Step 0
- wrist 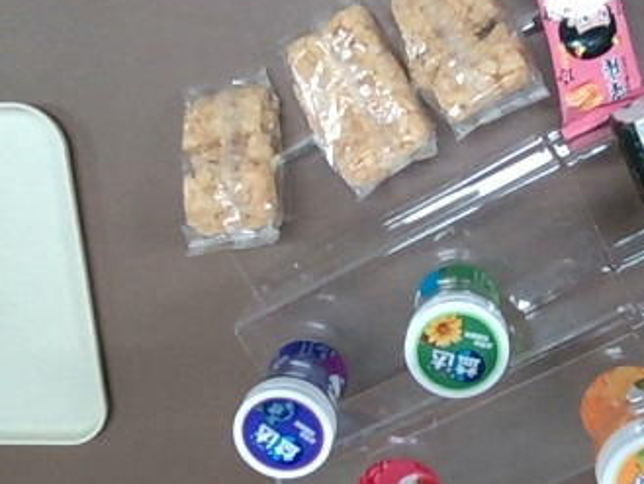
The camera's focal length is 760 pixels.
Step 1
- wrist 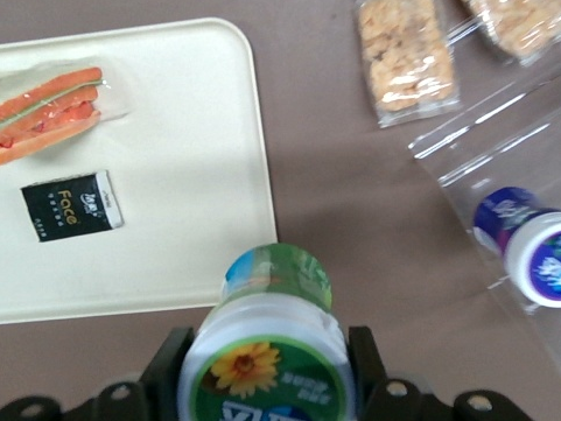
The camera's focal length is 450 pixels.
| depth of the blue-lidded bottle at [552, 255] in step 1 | 9.7 inches |
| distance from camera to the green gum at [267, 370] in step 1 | 5.2 inches |
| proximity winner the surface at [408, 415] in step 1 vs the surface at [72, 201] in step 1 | the surface at [408, 415] in step 1 |
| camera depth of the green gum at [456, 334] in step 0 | 15.2 inches |
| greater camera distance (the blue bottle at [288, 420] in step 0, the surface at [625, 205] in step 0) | the surface at [625, 205] in step 0 |
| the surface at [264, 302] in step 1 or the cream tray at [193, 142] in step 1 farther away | the cream tray at [193, 142] in step 1 |
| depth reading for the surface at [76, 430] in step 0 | 24.8 inches |
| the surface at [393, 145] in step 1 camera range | 15.9 inches |
